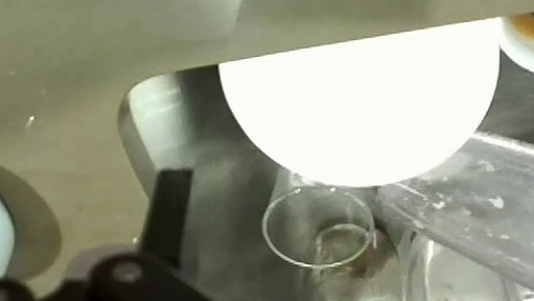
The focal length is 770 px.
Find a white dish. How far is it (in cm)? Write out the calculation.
Location: (356, 109)
Endpoints: (246, 133), (494, 91)
Span in the image = sqrt((494 - 246)**2 + (133 - 91)**2) = 252 px
True span ~ 15.0 cm
Distance = focal length * true span / span in the image = 770 * 15.0 / 252 = 45.8 cm
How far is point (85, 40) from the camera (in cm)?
32.9
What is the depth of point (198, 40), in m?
0.32
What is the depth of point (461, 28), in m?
0.43
